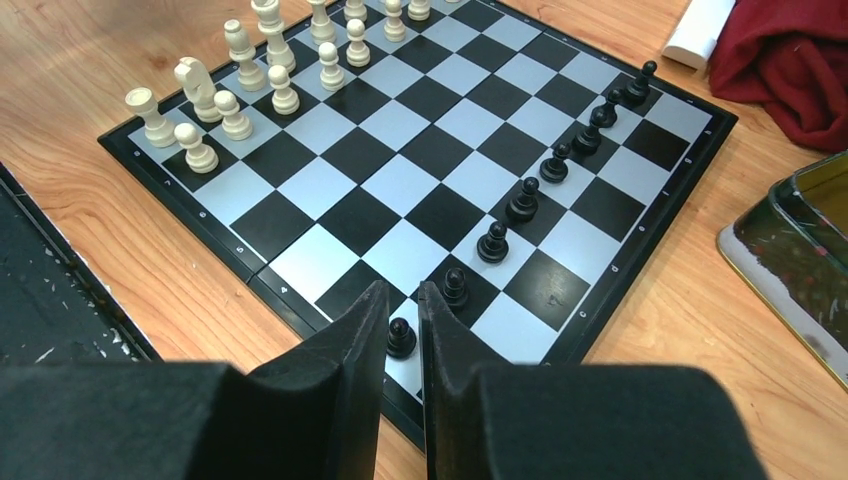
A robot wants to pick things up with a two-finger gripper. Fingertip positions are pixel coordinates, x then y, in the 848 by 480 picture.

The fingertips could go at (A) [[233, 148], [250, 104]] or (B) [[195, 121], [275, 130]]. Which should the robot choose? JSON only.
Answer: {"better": "A", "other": "blocked"}

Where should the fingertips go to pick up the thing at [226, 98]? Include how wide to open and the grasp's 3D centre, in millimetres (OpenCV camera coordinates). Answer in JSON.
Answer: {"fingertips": [[228, 148], [252, 105]], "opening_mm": 34, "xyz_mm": [-104, -64, 249]}

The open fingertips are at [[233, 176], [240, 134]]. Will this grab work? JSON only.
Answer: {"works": false, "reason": "misses"}

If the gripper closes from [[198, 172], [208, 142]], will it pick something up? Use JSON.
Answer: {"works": true}

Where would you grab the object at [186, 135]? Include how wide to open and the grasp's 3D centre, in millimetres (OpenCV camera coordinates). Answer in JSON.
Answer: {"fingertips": [[196, 179], [204, 136]], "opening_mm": 31, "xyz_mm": [-121, -44, 236]}

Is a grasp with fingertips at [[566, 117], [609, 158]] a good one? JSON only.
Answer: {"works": true}

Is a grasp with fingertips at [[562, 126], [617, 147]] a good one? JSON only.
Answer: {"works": true}

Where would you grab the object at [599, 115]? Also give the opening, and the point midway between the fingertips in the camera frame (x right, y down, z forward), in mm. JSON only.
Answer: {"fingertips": [[571, 126], [604, 148]], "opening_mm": 23, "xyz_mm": [98, -59, 252]}

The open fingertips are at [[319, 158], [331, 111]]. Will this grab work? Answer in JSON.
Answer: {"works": false, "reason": "misses"}

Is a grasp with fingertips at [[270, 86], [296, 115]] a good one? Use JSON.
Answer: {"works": true}

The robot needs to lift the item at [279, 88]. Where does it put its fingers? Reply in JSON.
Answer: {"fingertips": [[258, 105], [315, 95]]}

